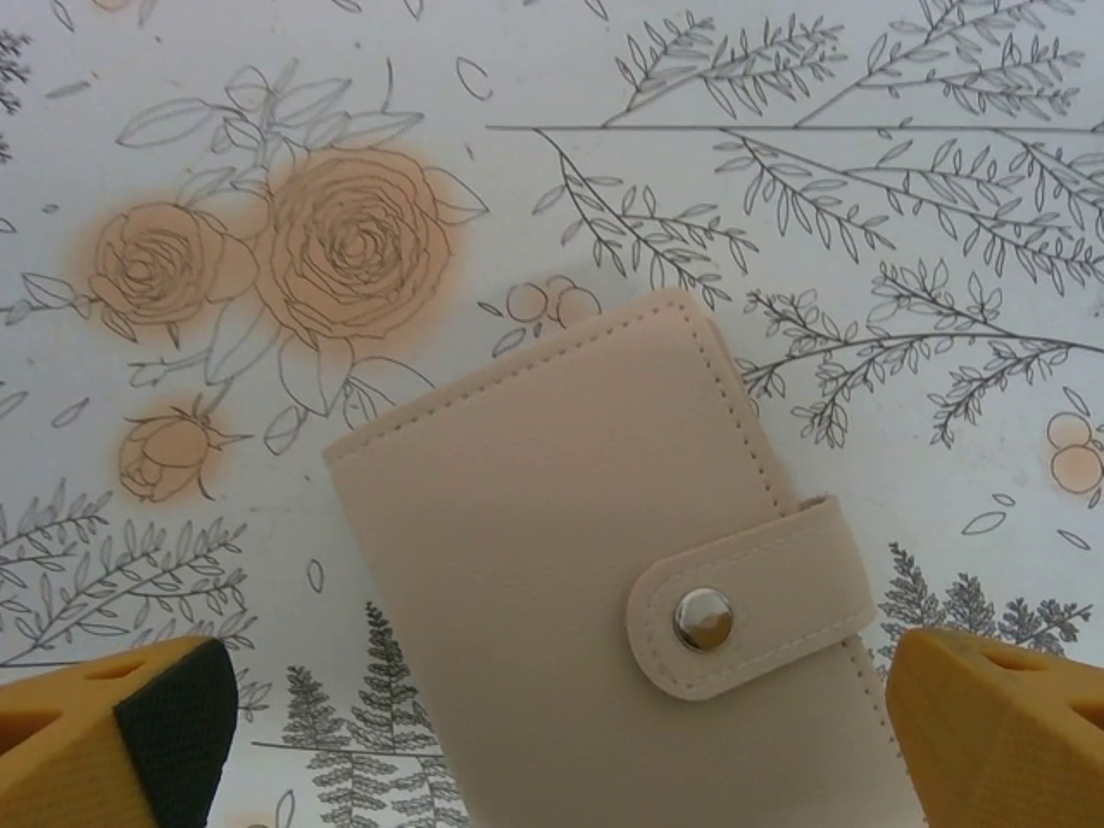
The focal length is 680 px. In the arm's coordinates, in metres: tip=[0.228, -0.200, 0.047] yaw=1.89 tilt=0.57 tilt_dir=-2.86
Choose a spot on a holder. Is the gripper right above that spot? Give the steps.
Holder: at (552, 551)
Where the gripper would land: (556, 646)
Error right in the picture ~ -0.001 m
Error up in the picture ~ 0.015 m
Picture right, in the arm's axes = (cos(yaw), sin(yaw)) = (cos(1.89), sin(1.89)) = (-0.314, 0.949)
Picture up, in the arm's axes = (-sin(yaw), cos(yaw)) = (-0.949, -0.314)
Move = error right * picture right + error up * picture up = -0.001 * (-0.314, 0.949) + 0.015 * (-0.949, -0.314) = (-0.014, -0.006) m
Goal = tip + move = (0.228, -0.200) + (-0.014, -0.006) = (0.214, -0.206) m
Distance to move = sqrt((-0.014)**2 + (-0.006)**2) = 0.015 m
Lined up (within 0.02 m)? 0.015 < 0.02, so yes
